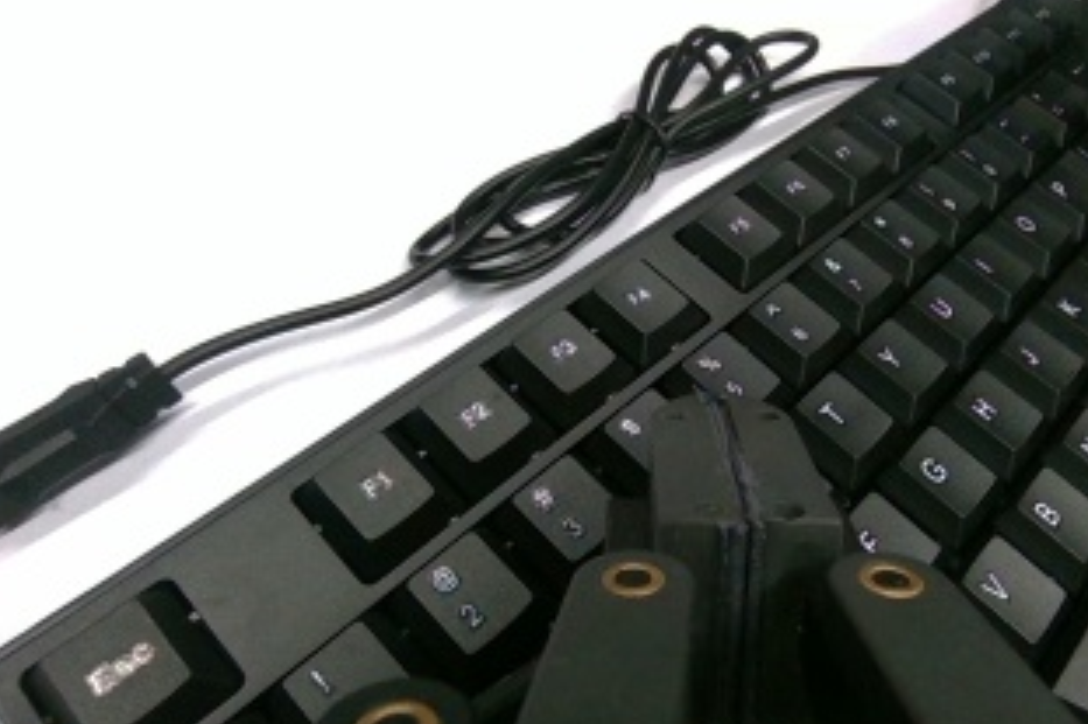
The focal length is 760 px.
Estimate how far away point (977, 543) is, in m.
0.13
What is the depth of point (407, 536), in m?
0.11
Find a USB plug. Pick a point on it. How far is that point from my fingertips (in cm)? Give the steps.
Where the fingertips would meet: pixel (716, 452), depth ≈ 11.2 cm
USB plug: pixel (22, 463), depth ≈ 11.7 cm
Ahead = object depth - fingertip depth = 11.7 - 11.2 = 0.5 cm
Right of the fingertips ≈ -10.7 cm
Down from the fingertips ≈ 0.2 cm
Straight-line distance = sqrt(ahead^2 + right^2 + down^2) = sqrt(0.5^2 + (-10.7)^2 + 0.2^2) = 10.7 cm
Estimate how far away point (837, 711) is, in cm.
6.9
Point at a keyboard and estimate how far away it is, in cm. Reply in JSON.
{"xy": [1016, 278], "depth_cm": 15.7}
